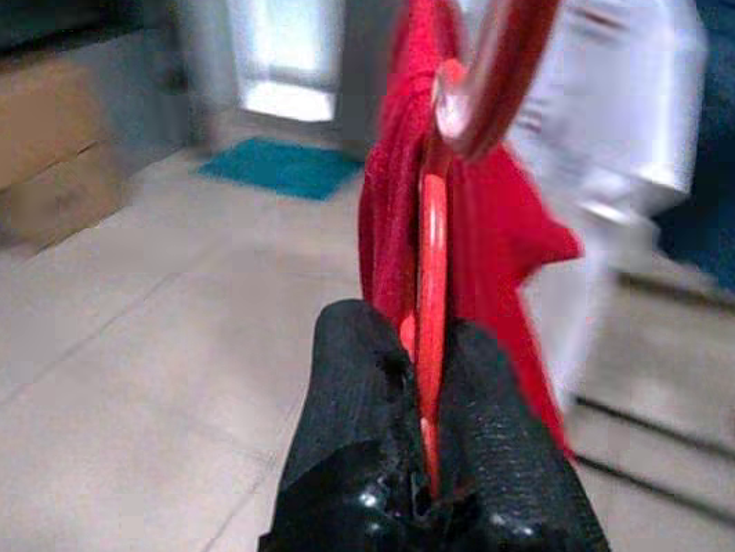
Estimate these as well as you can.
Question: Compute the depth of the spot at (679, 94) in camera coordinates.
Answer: about 56.2 cm

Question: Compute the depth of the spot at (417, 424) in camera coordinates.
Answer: about 6.4 cm

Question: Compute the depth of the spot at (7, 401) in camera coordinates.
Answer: about 108.2 cm

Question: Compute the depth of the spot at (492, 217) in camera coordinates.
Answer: about 13.4 cm

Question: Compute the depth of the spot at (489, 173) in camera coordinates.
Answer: about 15.3 cm

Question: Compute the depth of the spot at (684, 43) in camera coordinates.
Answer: about 55.7 cm

